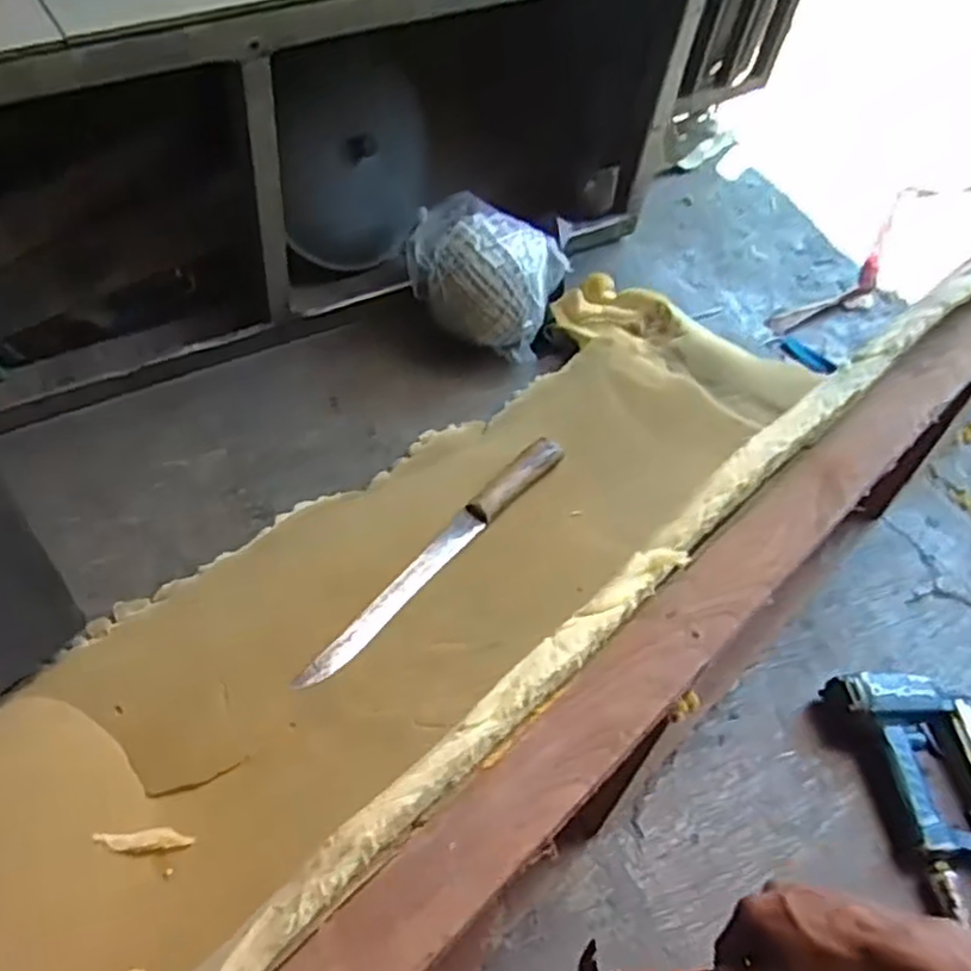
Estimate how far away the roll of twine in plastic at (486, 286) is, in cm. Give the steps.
Edge pixels: (407, 238), (549, 307)
True span ≈ 20.8 cm
Span in the image = sqrt((549 - 407)^2 + (307 - 238)^2) = 158 px
Focal length ≈ 770 px
Depth = focal length * true span / span in the image = 770 * 20.8 / 158 = 101.4 cm
